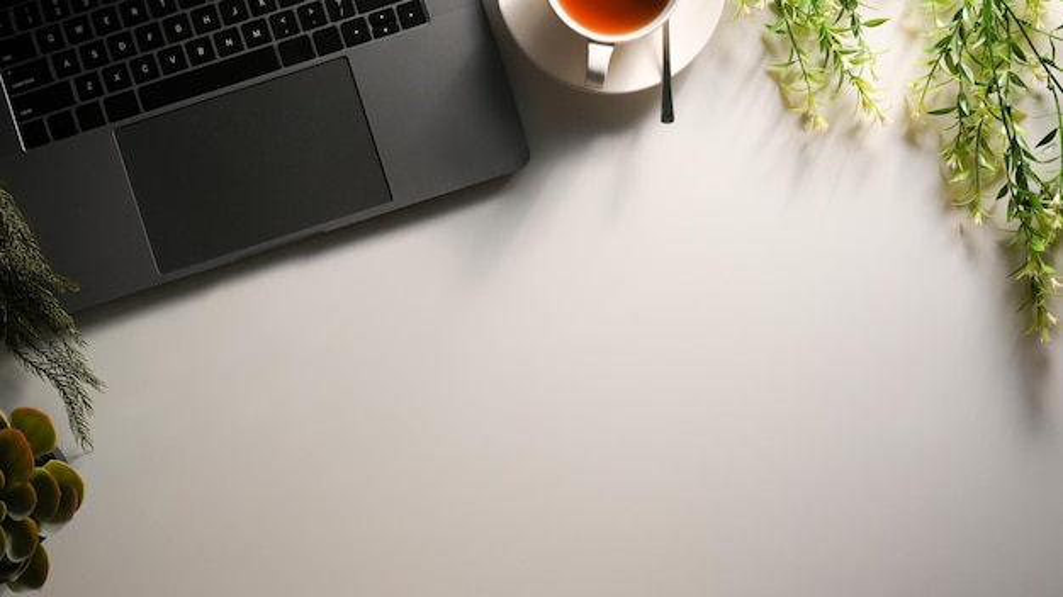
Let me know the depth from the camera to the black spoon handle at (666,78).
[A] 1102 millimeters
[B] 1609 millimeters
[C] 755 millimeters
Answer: A
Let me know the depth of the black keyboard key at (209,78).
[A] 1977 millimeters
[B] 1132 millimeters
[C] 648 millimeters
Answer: B
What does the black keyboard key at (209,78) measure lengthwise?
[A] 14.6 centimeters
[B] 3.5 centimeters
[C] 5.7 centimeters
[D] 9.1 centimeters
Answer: D
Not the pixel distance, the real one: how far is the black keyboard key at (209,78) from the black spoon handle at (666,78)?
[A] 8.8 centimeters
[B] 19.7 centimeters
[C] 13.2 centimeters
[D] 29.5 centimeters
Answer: D
